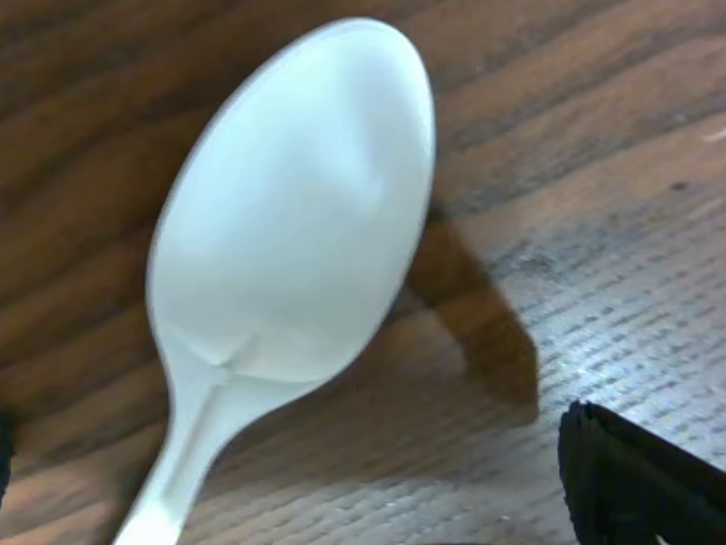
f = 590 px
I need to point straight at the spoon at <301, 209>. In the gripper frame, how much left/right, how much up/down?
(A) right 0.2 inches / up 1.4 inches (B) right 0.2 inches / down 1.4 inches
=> (A) right 0.2 inches / up 1.4 inches
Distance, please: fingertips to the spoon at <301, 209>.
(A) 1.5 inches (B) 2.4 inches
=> (A) 1.5 inches
